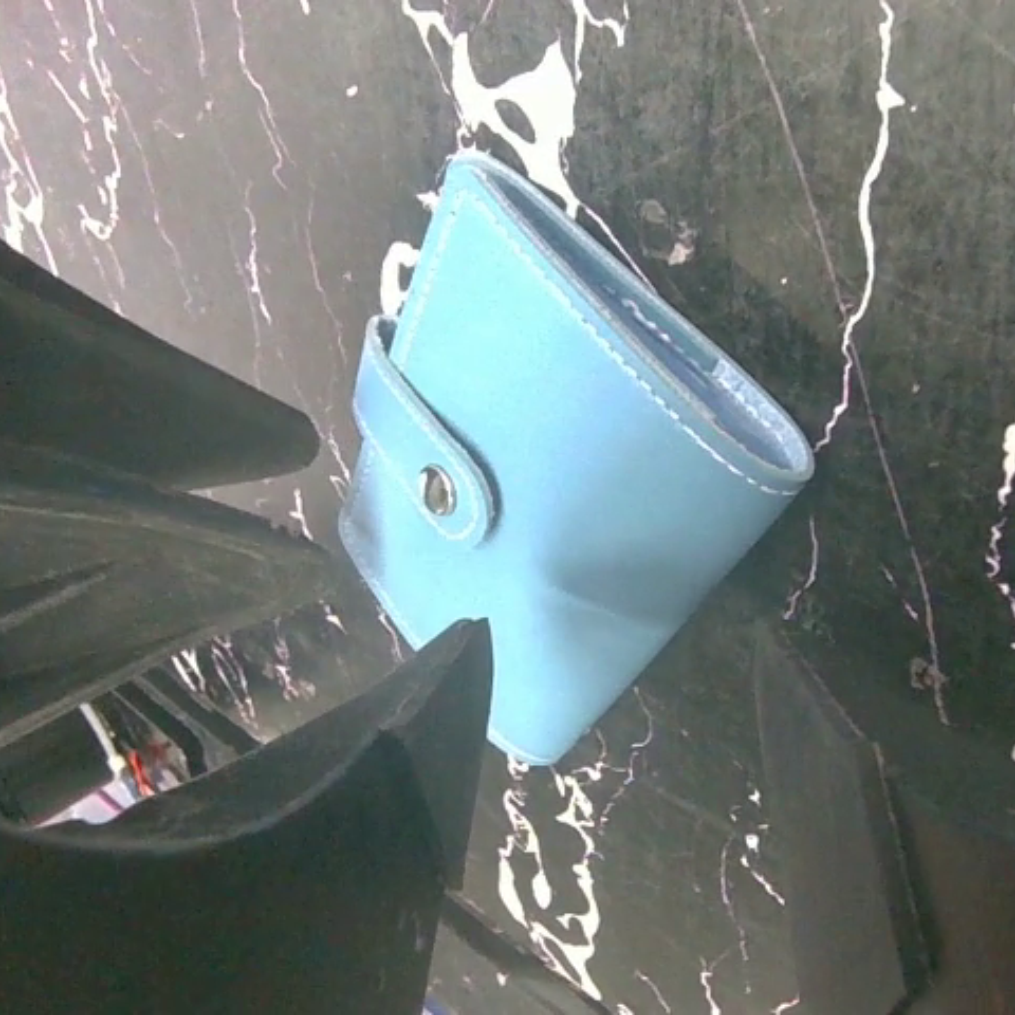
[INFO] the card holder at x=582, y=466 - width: 0.08m
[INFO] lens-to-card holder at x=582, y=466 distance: 0.15m
